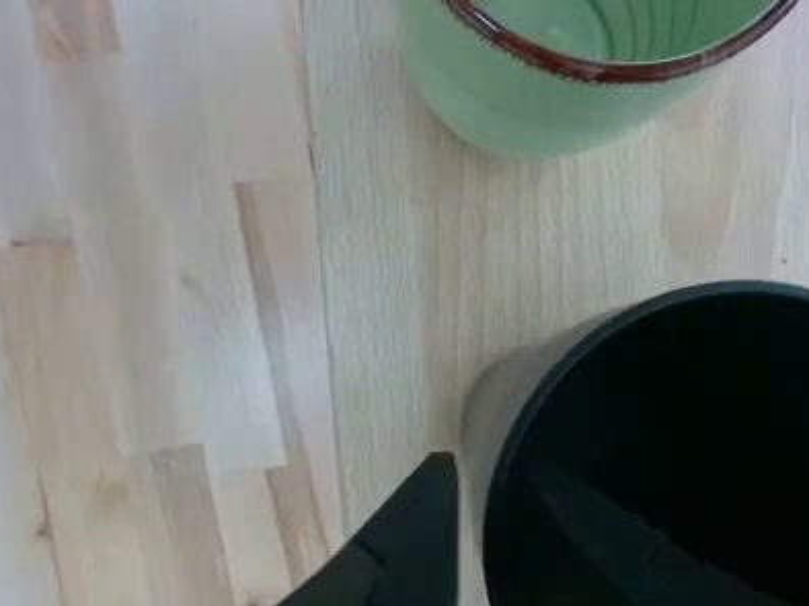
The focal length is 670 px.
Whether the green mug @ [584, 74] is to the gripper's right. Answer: Yes.
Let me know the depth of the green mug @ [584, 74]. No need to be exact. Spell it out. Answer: Twelve centimetres.
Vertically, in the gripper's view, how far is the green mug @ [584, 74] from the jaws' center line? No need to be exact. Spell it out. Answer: Up by six centimetres.
